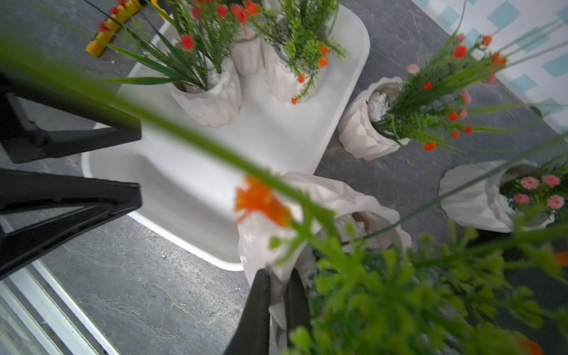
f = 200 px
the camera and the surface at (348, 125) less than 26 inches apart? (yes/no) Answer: yes
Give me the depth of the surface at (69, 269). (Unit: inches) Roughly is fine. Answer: roughly 11 inches
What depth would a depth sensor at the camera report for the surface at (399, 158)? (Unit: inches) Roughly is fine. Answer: roughly 13 inches
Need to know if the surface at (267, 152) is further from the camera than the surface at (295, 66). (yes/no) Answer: yes
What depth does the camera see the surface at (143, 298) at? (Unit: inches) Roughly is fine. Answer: roughly 11 inches
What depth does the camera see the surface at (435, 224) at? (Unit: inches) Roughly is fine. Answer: roughly 12 inches
